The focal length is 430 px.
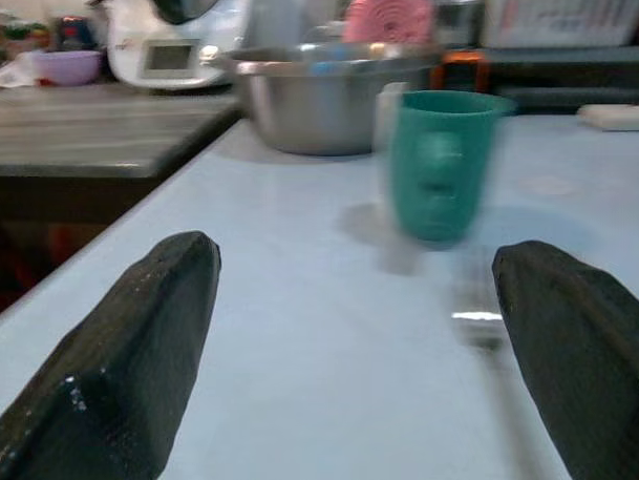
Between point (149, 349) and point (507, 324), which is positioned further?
point (507, 324)

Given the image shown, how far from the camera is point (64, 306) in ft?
0.795

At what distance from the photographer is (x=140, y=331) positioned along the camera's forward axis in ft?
0.207

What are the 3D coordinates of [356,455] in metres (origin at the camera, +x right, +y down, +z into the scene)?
(0.014, 0.080, 0.159)

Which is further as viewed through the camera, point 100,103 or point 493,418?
point 100,103

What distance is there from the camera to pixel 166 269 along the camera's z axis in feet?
0.253

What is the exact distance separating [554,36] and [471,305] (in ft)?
1.934

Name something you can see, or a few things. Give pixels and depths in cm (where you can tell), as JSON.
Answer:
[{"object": "teal cup", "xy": [440, 164], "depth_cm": 23.4}, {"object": "metal utensil", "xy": [484, 321]}]

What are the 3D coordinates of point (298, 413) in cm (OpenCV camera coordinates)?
(-0.9, 7.1, 17.6)

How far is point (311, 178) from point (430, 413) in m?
0.277

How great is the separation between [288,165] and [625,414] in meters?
0.409

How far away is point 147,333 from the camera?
2.53 inches

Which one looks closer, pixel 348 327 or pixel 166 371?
pixel 166 371

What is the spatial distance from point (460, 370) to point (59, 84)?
1066 millimetres

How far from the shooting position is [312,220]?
0.331 meters

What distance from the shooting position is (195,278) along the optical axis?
84 millimetres

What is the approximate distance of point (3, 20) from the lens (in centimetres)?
96.7

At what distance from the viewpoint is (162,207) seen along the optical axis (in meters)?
0.366
